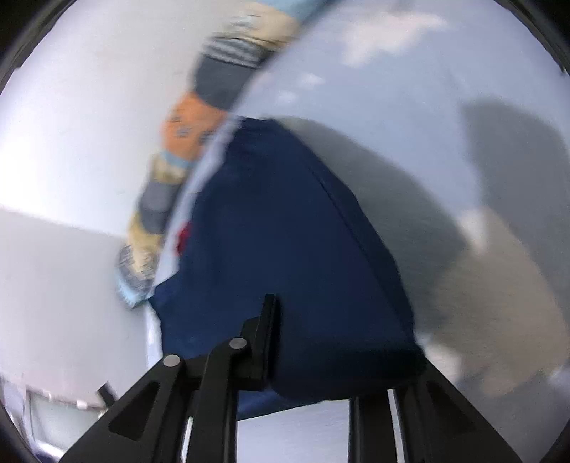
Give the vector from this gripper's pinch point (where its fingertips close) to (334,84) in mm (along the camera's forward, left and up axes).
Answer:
(38, -42, 189)

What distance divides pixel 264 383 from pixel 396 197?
0.11 m

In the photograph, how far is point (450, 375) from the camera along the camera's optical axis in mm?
65

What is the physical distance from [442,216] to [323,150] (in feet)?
0.36

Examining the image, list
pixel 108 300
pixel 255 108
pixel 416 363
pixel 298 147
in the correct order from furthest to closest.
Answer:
pixel 108 300, pixel 255 108, pixel 298 147, pixel 416 363

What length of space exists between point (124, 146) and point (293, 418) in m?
1.21

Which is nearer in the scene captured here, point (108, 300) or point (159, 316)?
point (159, 316)

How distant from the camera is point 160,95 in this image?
27.06 inches

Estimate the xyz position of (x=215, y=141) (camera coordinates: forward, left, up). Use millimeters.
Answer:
(452, 171, 238)

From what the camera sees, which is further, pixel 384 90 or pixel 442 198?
pixel 384 90

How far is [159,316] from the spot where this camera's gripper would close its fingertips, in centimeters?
40.0

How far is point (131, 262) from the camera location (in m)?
0.73

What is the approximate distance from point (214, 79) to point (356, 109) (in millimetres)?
390

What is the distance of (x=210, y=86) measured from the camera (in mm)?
366

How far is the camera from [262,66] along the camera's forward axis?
35.1 cm

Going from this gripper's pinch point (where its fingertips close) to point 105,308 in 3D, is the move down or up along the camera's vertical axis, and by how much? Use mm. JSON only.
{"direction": "down", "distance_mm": 301}

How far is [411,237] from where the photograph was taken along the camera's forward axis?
3.84 inches

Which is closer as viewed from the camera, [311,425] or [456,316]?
[456,316]

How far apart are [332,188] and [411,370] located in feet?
0.36

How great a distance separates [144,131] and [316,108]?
101.5cm

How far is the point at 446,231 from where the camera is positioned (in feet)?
0.27

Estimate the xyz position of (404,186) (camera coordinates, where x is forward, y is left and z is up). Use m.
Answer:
(0.105, -0.063, 0.031)

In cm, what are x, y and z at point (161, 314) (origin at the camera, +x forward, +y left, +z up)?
(38.6, 26.6, -14.9)

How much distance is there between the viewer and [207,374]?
0.06m

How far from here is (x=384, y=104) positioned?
0.395 ft

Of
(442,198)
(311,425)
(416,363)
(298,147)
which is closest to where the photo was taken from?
(416,363)

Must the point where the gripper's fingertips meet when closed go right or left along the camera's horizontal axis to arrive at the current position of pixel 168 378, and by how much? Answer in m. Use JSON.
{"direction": "left", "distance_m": 0.042}
